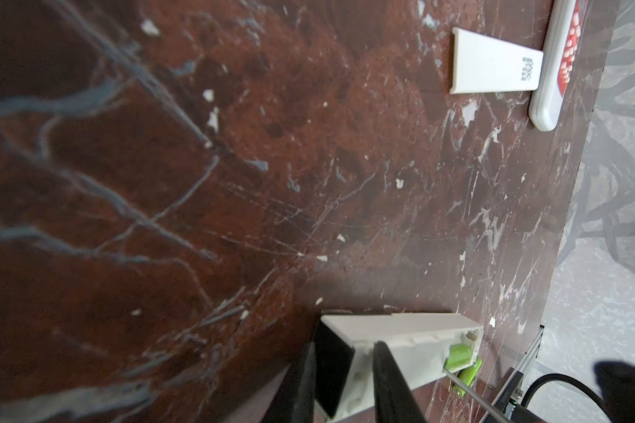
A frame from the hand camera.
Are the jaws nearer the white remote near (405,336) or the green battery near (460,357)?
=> The white remote
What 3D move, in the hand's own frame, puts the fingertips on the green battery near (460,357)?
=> 2.9 inches right, then 2.3 inches down, then 1.6 inches forward
